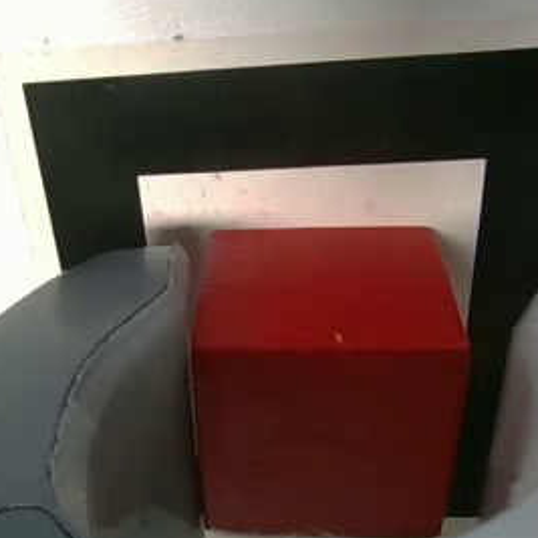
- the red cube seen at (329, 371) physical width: 4.0 cm
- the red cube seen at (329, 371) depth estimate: 11.5 cm
